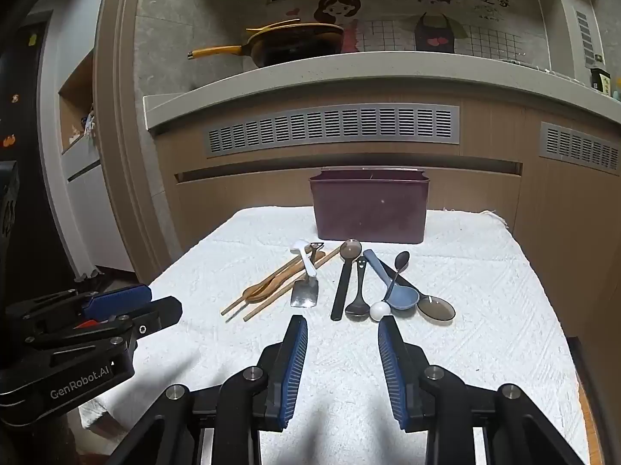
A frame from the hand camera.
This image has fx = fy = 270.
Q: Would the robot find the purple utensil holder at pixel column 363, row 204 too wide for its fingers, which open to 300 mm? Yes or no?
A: No
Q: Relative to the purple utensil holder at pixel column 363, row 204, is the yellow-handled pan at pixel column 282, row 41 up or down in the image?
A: Up
